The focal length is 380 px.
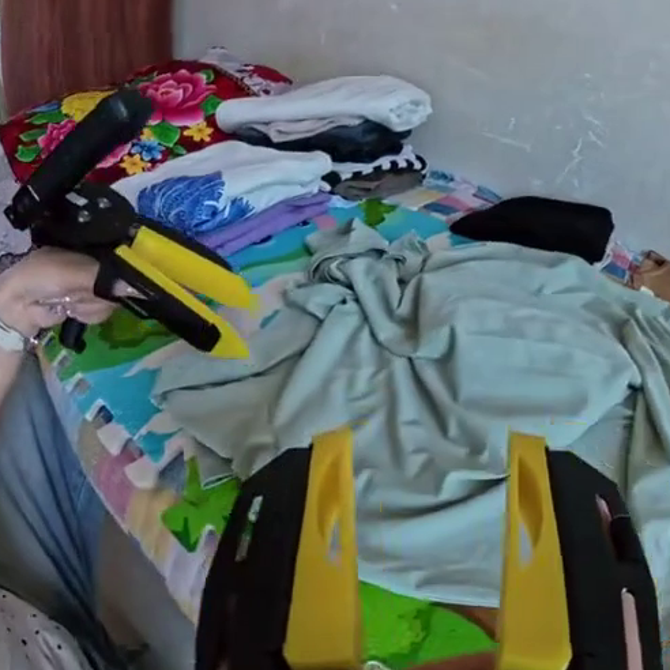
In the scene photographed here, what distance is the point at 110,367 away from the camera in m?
0.562

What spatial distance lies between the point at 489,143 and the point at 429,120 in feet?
0.746

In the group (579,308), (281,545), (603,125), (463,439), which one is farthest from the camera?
(603,125)

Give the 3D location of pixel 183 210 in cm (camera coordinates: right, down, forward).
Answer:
(-29.1, -24.2, 71.6)

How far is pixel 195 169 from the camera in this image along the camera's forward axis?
0.964 metres

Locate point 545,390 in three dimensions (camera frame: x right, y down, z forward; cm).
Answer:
(28.2, 6.5, 46.2)

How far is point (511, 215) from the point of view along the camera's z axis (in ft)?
2.724

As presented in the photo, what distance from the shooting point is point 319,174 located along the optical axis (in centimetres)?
90.7

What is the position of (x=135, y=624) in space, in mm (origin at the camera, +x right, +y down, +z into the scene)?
(-653, 779, 861)

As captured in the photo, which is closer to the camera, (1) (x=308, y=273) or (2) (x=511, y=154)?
(1) (x=308, y=273)

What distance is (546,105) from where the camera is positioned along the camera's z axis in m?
0.955

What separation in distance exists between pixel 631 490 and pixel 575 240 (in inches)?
22.77

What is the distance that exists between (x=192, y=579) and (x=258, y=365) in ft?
0.926

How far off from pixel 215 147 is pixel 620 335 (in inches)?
44.28

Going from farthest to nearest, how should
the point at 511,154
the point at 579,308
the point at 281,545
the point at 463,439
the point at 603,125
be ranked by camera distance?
the point at 511,154, the point at 603,125, the point at 579,308, the point at 463,439, the point at 281,545

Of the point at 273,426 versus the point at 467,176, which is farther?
the point at 467,176

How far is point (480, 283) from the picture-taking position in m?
0.683

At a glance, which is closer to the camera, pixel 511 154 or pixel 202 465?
pixel 202 465

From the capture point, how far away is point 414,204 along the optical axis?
107.7 cm

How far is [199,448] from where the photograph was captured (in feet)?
1.379

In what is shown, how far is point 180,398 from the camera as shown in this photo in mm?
481

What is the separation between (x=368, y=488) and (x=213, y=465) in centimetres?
17.4

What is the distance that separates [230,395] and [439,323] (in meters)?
0.323
